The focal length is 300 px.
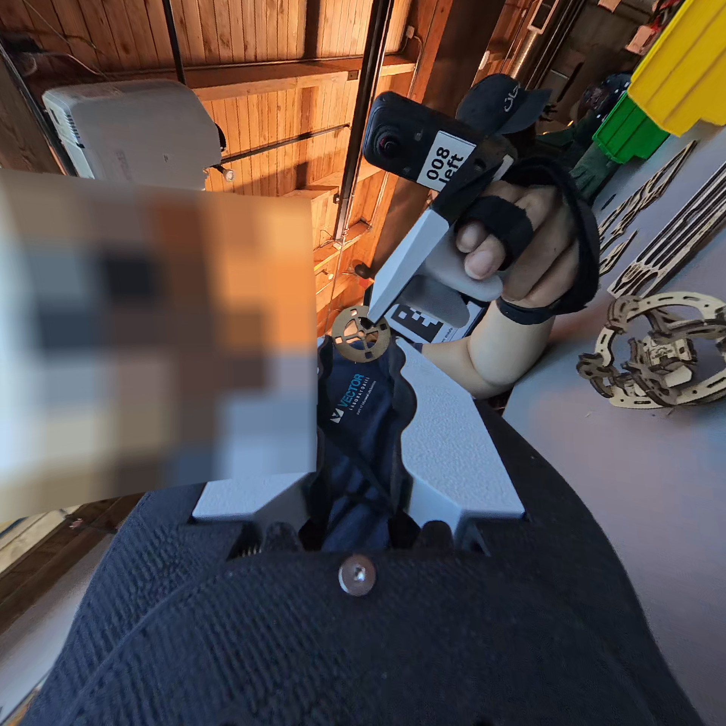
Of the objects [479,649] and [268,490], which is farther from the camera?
[268,490]

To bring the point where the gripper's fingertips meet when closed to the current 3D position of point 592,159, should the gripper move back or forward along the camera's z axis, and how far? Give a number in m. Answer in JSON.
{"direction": "forward", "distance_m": 0.608}

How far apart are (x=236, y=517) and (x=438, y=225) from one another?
0.151 meters

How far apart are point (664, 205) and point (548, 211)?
0.275 m

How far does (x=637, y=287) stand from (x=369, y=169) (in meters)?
5.280

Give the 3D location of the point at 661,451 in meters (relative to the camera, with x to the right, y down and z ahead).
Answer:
(0.141, 0.042, 0.144)

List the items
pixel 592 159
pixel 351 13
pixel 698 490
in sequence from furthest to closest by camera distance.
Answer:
pixel 351 13 > pixel 592 159 > pixel 698 490

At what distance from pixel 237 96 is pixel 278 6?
878mm

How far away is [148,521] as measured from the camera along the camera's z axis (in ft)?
0.203

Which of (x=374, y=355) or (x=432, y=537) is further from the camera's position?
(x=374, y=355)

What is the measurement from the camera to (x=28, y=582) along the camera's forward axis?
3.644 meters

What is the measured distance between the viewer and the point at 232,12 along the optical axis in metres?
2.271

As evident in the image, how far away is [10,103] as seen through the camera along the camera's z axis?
1342mm

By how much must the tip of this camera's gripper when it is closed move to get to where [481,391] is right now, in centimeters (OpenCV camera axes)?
(17.5, 5.5, 29.3)

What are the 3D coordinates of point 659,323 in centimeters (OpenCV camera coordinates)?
(14.8, -2.0, 15.2)

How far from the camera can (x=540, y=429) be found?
26.6cm

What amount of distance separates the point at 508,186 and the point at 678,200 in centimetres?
26.4

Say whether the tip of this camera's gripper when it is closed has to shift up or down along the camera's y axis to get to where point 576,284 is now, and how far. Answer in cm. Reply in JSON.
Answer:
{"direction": "up", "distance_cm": 3.6}

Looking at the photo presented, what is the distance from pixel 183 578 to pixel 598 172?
1080 millimetres

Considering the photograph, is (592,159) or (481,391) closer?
(481,391)

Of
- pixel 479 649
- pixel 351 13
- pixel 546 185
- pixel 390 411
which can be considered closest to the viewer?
pixel 479 649

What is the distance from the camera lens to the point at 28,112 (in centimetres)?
140.2

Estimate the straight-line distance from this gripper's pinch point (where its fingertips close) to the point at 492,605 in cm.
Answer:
12.0

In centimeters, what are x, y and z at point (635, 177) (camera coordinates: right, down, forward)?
(49.3, -33.6, 55.0)

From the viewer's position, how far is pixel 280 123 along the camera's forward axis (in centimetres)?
319.4

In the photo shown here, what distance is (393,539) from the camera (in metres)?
0.329

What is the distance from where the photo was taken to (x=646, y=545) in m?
0.124
